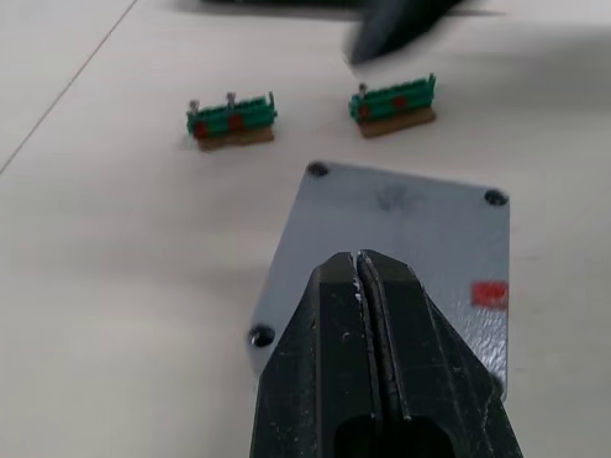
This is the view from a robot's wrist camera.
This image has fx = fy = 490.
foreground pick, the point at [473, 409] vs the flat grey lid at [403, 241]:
the point at [473, 409]
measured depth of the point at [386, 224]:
14.9 cm
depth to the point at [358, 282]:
7.6 cm
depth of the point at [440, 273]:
13.6 cm
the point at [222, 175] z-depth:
24.5 cm
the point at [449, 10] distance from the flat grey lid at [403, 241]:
6.6 cm
